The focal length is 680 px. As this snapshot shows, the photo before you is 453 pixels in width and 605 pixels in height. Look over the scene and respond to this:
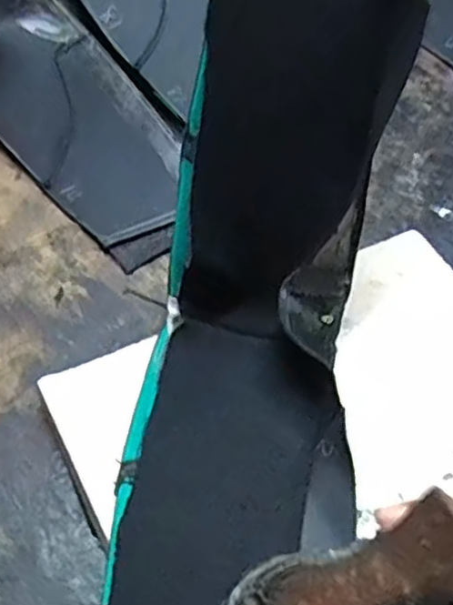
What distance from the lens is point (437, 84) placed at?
49.4cm

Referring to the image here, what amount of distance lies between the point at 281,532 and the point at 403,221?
0.714 feet

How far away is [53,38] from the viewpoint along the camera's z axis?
0.437 metres

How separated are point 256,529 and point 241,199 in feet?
0.467

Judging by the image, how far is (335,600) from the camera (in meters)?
0.190

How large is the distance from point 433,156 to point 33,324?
273mm

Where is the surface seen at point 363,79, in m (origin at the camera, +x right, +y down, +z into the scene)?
(0.055, -0.089, 0.281)

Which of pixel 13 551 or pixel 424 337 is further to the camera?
pixel 424 337

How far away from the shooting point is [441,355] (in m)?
0.341

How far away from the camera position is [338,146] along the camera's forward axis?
292mm

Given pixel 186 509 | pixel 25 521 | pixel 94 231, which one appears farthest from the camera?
pixel 94 231

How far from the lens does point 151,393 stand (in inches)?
11.87

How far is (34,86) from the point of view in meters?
0.432

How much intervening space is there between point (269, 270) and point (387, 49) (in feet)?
0.335

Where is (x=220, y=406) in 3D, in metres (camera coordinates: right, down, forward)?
(-0.003, 0.047, 0.303)

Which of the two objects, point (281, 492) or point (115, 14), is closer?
point (281, 492)

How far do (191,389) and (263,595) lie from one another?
0.116 m

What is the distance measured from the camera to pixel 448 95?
0.488m

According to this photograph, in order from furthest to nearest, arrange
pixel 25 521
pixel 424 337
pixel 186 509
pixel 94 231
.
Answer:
pixel 94 231 > pixel 424 337 > pixel 25 521 > pixel 186 509

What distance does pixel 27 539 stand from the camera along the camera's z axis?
0.988ft

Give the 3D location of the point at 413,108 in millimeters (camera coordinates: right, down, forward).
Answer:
(128, -132, 479)

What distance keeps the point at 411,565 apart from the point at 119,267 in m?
0.256

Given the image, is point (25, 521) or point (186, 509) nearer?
point (186, 509)
